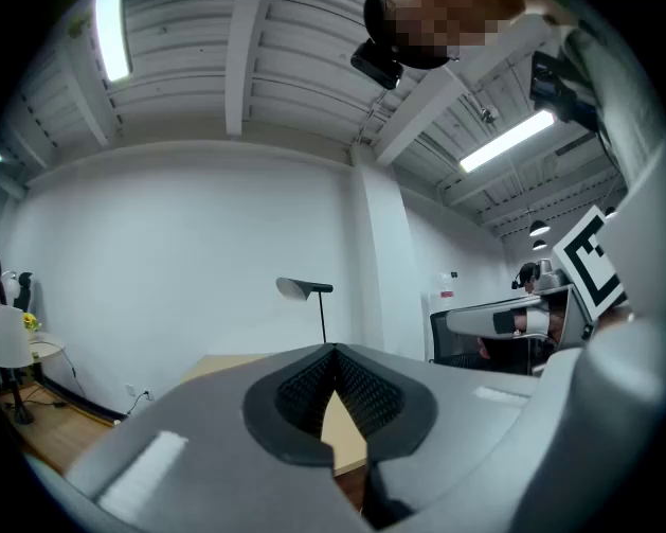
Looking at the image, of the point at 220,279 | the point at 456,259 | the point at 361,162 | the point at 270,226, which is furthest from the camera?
the point at 456,259

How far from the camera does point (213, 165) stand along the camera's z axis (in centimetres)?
117.6

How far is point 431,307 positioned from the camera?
163.2 cm

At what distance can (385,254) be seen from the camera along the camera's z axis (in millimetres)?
1336

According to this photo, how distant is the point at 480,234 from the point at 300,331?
3.74 m

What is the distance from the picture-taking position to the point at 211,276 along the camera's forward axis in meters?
1.05

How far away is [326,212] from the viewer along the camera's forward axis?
1500 mm

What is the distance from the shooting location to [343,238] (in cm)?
150.7

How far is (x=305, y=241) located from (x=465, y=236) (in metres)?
2.72

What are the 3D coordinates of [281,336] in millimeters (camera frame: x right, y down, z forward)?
(-401, 543, 1150)

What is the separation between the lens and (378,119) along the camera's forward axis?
136.8 centimetres

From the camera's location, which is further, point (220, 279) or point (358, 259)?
point (358, 259)

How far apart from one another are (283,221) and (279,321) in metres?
0.84

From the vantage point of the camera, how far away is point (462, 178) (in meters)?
1.91

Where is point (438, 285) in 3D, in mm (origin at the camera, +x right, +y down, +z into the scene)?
(1325, 241, 1784)

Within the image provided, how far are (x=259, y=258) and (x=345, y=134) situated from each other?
1729 millimetres

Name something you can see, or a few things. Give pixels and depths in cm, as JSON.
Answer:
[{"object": "lamp", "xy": [305, 289], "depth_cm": 65.7}]

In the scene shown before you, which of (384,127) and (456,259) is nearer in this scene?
(384,127)
